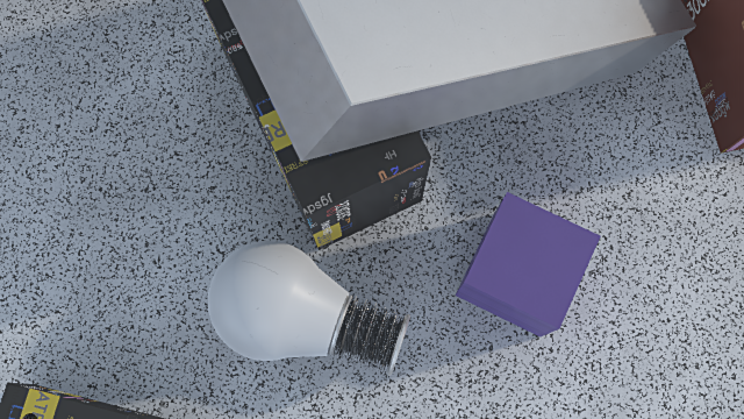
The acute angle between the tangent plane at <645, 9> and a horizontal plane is 32 deg.
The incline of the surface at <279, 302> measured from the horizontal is 19 deg.
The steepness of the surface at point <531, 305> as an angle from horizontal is 0 deg.
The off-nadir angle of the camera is 13 deg.
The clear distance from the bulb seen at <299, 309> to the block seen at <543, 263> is 23 mm.
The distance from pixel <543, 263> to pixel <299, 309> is 94 mm.
